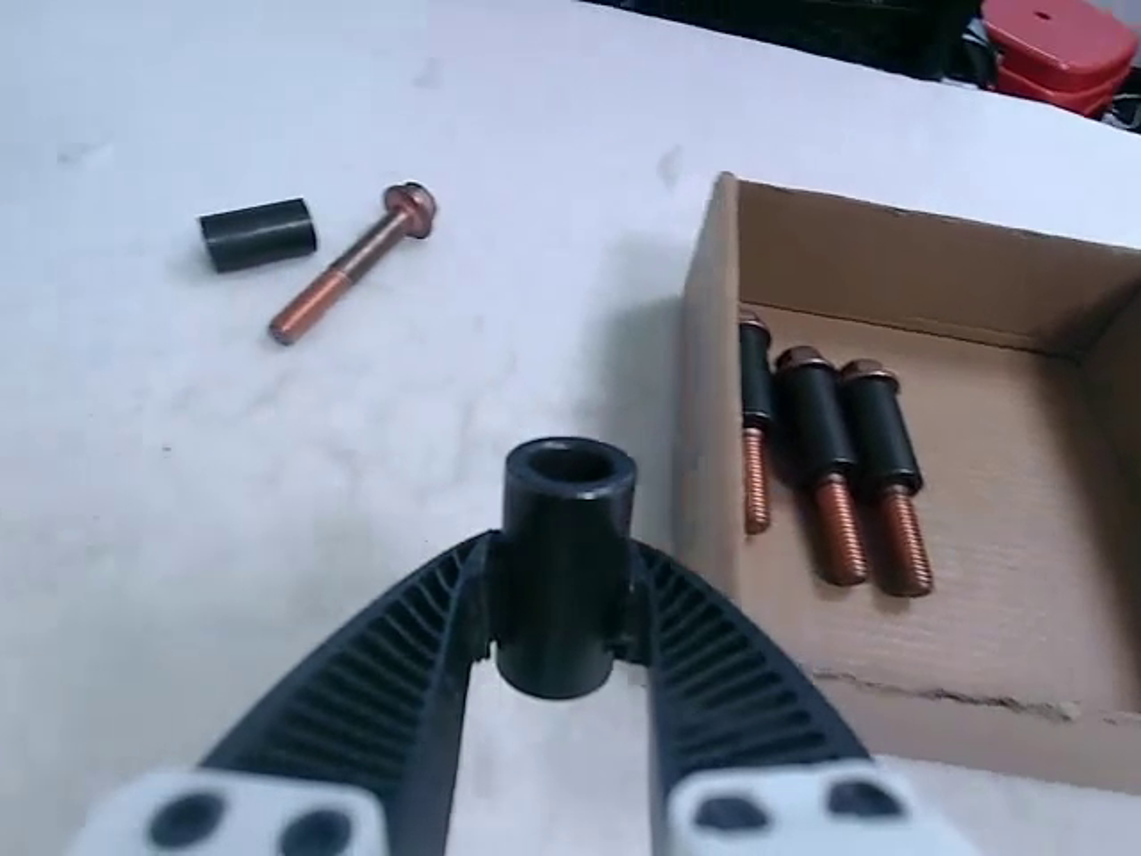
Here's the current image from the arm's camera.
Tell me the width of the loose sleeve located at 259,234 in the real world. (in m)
Approximately 0.019 m.

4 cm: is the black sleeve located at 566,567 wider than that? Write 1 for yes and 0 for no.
0

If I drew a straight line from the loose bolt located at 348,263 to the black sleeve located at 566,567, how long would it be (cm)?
I'd say 18.5 cm.

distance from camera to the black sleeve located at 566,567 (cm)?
12.0 cm, roughly.

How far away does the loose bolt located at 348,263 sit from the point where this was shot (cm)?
About 27.0 cm from the camera.

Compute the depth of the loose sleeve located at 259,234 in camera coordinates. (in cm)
Roughly 27.3 cm from the viewpoint.

